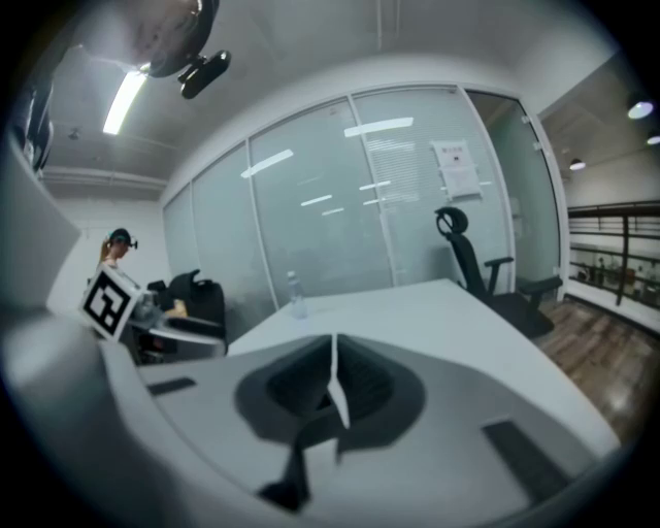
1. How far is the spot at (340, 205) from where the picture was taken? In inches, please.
The depth is 45.4 inches.
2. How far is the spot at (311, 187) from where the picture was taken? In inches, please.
The depth is 46.7 inches.
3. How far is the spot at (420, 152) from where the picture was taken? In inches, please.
The depth is 37.6 inches.
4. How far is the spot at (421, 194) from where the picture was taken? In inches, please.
The depth is 39.6 inches.
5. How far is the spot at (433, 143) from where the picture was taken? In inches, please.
The depth is 36.0 inches.
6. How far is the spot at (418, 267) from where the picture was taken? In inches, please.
The depth is 42.5 inches.
